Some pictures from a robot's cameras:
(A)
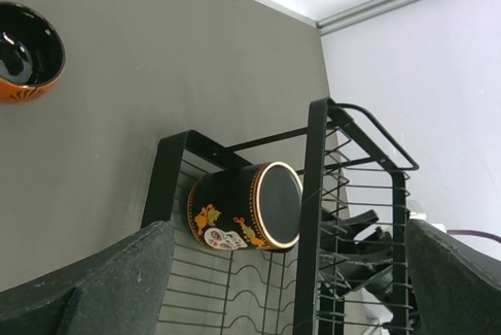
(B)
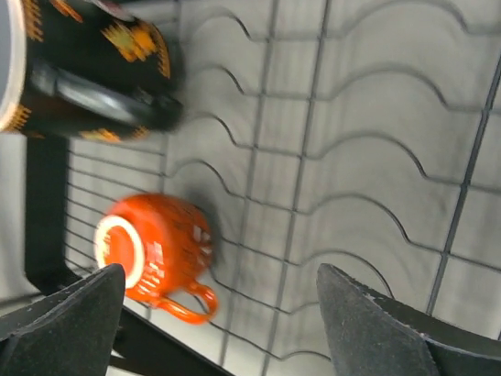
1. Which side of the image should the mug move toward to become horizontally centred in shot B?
right
